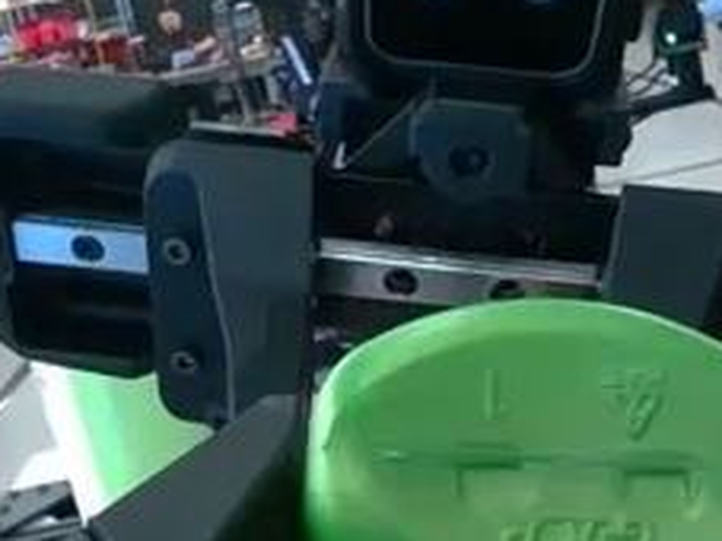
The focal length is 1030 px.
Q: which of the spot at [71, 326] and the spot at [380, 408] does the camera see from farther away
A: The spot at [71, 326]
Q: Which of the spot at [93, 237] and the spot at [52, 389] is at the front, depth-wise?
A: The spot at [93, 237]
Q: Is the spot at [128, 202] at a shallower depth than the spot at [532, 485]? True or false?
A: False
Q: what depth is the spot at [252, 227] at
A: Approximately 16.8 cm
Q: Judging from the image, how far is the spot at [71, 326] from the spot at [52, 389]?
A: Approximately 28.3 cm
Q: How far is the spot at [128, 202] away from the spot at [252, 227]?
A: Approximately 4.3 cm
